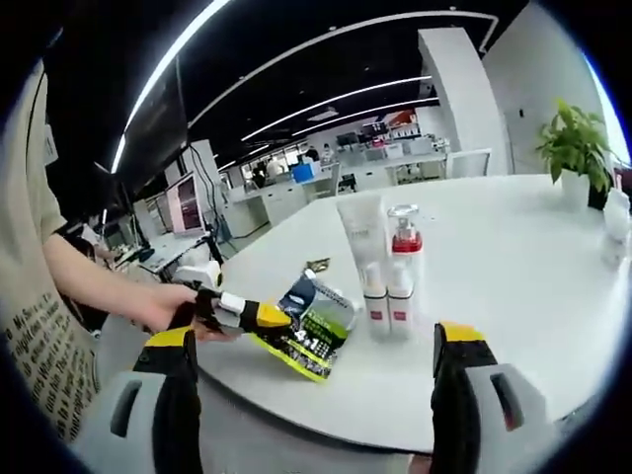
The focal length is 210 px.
**is the red-collared pump at (406, 241) further away than 60 cm from cam
(Y/N)**
N

**is the bottles at (392, 296) further away than 41 cm from cam
(Y/N)**
N

**is the white tube at (359, 229) further away than 48 cm from cam
(Y/N)**
N

**is the spot at pixel (325, 323) further away than 13 cm from cam
(Y/N)**
Y

**is the spot at pixel (338, 122) further away than 200 cm from cam
(Y/N)**
Y

**is the spot at pixel (420, 252) further away than 10 cm from cam
(Y/N)**
Y

**Is the spot at pixel (199, 309) farther from the camera than the spot at pixel (291, 282)? (Y/N)**
N

